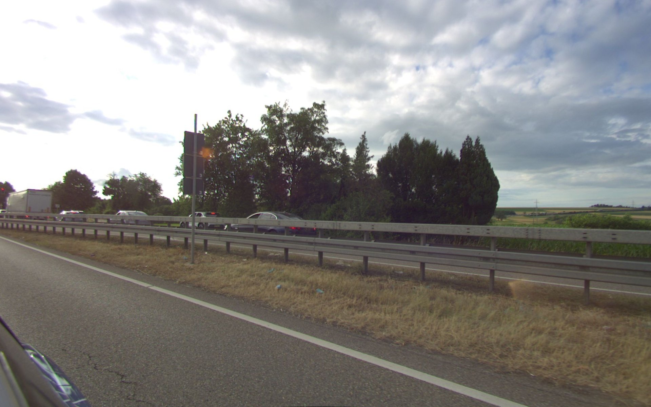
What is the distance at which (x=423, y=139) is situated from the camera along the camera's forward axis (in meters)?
26.9

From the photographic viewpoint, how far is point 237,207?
31935 millimetres

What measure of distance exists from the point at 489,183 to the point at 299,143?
13.9 m

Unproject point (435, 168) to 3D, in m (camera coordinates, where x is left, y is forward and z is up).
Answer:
(-8.61, 25.29, 2.44)

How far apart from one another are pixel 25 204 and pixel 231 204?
96.1ft

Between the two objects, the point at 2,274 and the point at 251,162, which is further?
the point at 251,162

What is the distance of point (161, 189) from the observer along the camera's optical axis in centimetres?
4679

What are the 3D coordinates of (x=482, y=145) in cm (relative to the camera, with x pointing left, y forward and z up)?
(-1184, 2469, 401)

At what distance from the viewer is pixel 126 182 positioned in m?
49.7

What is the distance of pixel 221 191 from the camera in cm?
3330

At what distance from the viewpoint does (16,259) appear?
1006cm

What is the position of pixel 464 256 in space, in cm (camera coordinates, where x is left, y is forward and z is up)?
(-253, 595, -92)

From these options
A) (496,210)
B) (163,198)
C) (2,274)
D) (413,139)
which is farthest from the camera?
(163,198)

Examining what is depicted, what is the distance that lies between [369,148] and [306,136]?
22.9 feet

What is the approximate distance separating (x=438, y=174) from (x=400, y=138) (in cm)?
503

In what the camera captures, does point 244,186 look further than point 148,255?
Yes

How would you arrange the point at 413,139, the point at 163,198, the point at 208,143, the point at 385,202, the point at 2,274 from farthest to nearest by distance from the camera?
the point at 163,198 > the point at 208,143 > the point at 413,139 > the point at 385,202 > the point at 2,274

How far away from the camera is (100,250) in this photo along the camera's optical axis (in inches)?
454

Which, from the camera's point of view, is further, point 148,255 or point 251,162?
point 251,162

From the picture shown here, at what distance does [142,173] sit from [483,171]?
4218 cm

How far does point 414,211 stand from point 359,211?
601 cm

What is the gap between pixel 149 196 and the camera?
4594 centimetres

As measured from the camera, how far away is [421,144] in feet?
87.9
